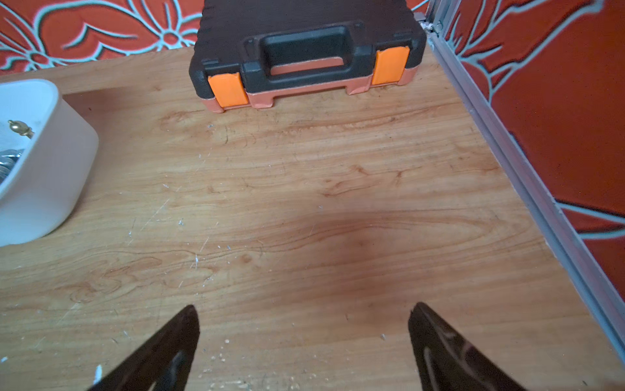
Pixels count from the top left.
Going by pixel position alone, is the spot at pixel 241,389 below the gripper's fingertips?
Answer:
yes
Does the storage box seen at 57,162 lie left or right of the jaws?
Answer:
left
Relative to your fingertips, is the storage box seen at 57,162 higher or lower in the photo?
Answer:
higher
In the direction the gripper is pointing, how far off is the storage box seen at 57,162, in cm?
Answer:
14.0 centimeters
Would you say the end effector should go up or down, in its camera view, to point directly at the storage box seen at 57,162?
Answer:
up
